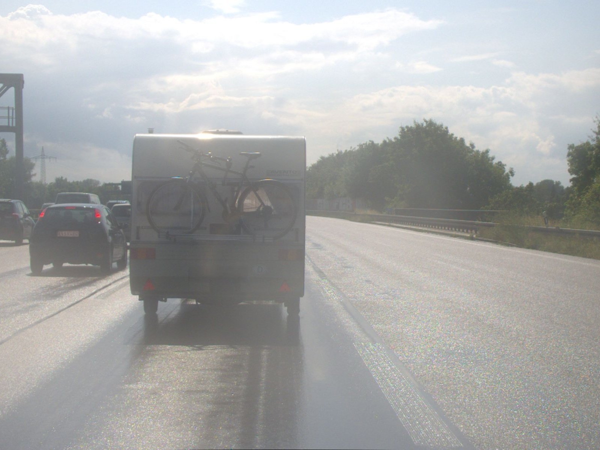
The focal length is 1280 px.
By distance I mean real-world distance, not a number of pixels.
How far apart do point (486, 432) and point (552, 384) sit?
2670 millimetres

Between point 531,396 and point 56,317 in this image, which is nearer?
point 531,396

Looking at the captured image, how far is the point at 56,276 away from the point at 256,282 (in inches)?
423

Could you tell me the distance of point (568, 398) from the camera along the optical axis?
10.3 meters

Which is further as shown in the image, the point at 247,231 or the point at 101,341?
the point at 247,231

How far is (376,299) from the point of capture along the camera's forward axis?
20376mm

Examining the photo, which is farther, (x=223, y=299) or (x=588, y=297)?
(x=588, y=297)

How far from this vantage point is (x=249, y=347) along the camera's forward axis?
51.2ft

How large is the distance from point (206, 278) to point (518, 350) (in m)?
4.04

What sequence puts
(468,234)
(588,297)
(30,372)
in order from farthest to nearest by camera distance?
(468,234), (588,297), (30,372)

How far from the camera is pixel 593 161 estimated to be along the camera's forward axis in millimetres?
67258

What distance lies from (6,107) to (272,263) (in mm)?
52338

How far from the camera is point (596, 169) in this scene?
6644 centimetres

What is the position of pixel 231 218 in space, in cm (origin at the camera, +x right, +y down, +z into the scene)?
(-82, -7, 1546)

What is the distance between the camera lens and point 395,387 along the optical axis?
10756 mm

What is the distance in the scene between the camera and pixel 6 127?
64770mm

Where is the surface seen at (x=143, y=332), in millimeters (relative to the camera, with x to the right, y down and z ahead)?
(-1889, 1294, 15498)

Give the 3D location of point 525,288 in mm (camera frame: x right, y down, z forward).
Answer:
(4083, 1149, 23300)

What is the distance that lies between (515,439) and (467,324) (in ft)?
25.7

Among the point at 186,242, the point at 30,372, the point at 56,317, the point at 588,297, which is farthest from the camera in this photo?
the point at 588,297

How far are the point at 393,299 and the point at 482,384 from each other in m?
9.16

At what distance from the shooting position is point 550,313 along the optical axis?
17.9 meters

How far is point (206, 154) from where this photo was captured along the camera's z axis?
15.2m
